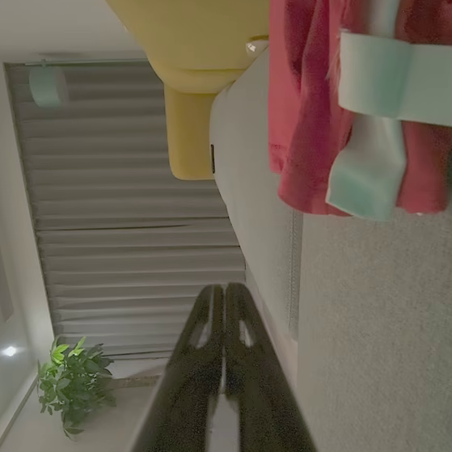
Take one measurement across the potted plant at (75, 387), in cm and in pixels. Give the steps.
True span ≈ 59.4 cm
Edge pixels: (39, 391), (108, 385)
Span in the image = √((108 - 39)² + (391 - 385)²) = 69 px
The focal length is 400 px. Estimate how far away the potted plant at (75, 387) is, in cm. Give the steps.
Depth = focal length × true span / span in the image = 400 × 59.4 / 69 = 344.3 cm
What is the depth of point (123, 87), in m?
3.529
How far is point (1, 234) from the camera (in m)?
3.830
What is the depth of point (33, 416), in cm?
363.5
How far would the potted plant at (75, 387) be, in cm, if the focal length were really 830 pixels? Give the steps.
Depth = focal length × true span / span in the image = 830 × 59.4 / 69 = 714.5 cm
